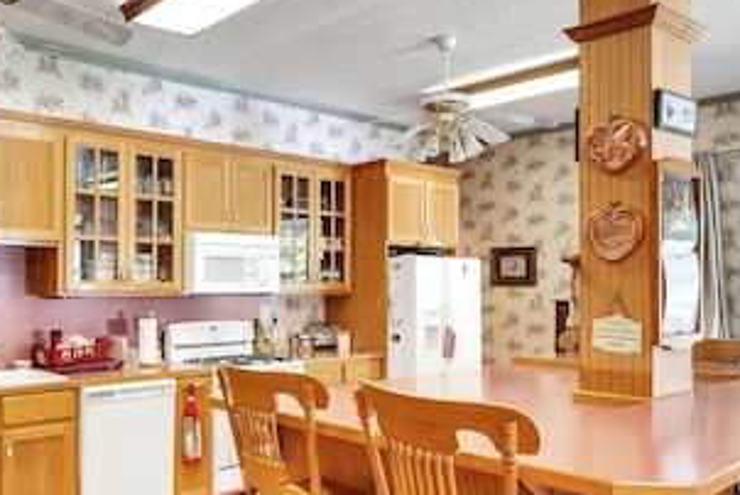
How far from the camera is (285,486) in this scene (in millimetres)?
1957

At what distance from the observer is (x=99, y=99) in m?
4.11

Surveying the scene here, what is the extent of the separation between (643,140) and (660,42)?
329 millimetres

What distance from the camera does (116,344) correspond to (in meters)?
4.04

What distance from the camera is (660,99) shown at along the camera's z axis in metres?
2.51

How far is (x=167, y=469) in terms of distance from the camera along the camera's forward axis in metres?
3.75

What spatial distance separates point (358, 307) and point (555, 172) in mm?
2156

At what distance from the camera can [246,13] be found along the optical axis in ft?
11.7

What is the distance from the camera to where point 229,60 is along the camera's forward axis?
14.1ft

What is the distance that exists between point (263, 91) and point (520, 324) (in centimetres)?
312

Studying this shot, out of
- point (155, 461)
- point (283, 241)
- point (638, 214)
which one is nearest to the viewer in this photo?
point (638, 214)

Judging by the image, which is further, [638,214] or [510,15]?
[510,15]

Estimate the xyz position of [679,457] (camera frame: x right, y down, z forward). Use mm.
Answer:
(667, 468, 1712)

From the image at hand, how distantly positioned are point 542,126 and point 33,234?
4334 millimetres

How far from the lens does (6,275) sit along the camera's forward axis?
3.68 m

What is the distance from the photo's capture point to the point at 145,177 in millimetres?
4103

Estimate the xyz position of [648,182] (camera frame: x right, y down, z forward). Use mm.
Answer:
(864, -204, 2495)

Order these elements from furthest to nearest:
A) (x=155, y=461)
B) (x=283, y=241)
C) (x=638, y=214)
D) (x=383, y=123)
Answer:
(x=383, y=123) > (x=283, y=241) > (x=155, y=461) > (x=638, y=214)

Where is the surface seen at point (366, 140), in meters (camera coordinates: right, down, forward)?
(-0.07, -0.88, 6.03)

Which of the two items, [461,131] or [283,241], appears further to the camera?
[283,241]

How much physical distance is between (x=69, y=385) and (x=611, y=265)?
2.50 metres

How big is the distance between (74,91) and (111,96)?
0.25 m
